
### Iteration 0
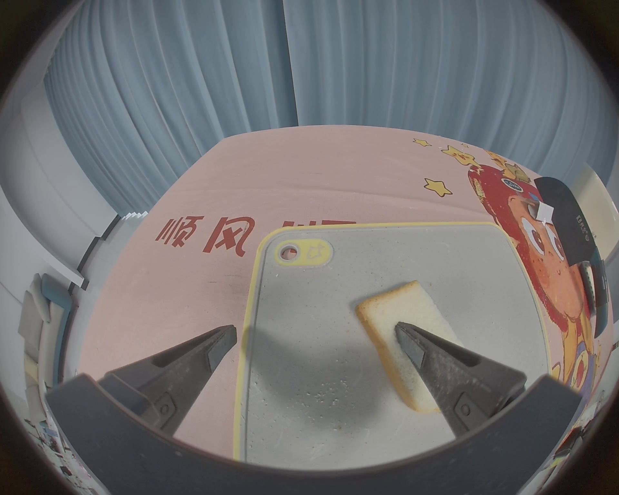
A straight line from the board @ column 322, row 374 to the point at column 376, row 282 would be seven centimetres long.
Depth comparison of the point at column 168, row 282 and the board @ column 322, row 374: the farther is the point at column 168, row 282.

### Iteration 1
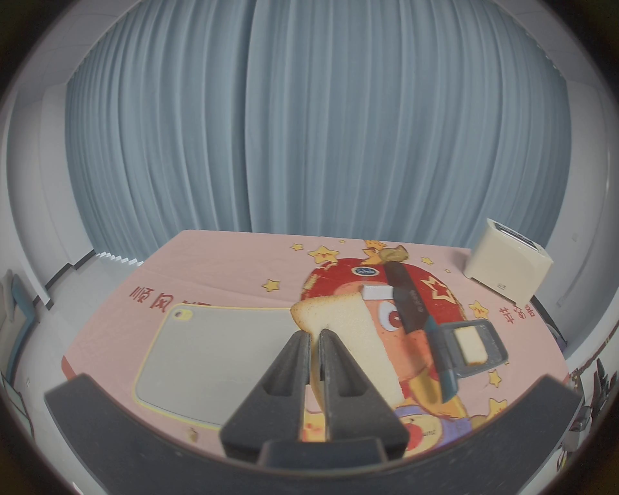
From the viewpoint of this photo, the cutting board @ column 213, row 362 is twenty centimetres away.
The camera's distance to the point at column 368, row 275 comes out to thirty-eight centimetres.
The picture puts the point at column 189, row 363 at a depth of nineteen centimetres.
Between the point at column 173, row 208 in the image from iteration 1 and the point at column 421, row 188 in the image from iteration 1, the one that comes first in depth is the point at column 421, row 188 in the image from iteration 1.
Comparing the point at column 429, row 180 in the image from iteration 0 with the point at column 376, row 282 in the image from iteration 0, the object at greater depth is the point at column 429, row 180 in the image from iteration 0.

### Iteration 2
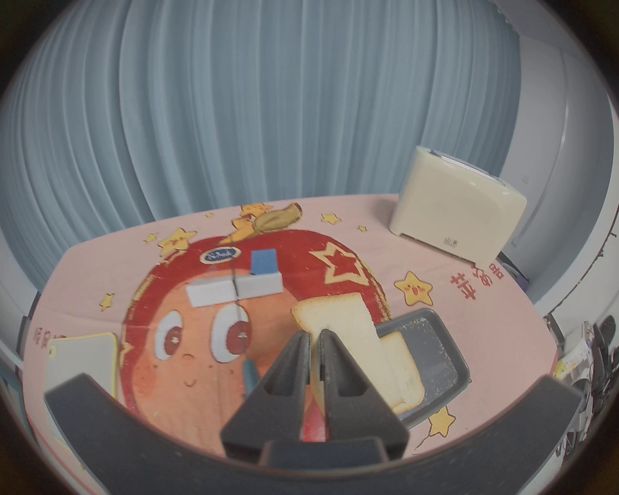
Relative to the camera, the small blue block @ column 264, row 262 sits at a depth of twenty-four centimetres.
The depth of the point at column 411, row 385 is eleven centimetres.
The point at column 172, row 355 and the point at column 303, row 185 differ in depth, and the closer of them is the point at column 172, row 355.
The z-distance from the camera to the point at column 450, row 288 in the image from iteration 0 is ten centimetres.
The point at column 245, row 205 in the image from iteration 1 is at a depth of one hundred one centimetres.
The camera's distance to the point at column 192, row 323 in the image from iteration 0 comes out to eleven centimetres.
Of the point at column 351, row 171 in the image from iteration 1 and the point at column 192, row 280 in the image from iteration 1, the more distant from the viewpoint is the point at column 351, row 171 in the image from iteration 1.
